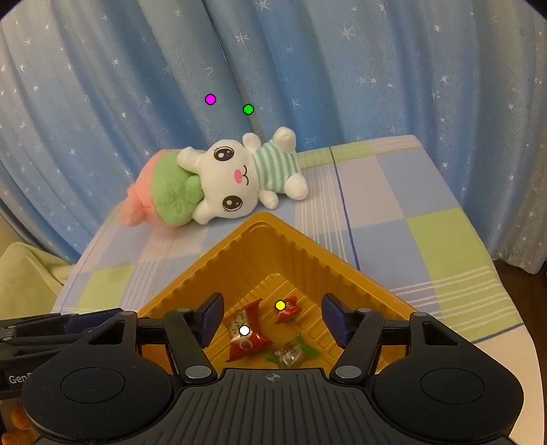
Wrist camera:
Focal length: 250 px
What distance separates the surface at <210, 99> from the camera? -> 445 millimeters
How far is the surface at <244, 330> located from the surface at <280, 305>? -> 44 millimeters
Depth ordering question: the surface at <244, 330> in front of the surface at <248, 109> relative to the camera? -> Yes
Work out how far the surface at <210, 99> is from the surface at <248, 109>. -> 87 millimeters
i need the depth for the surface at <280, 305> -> 247 millimeters
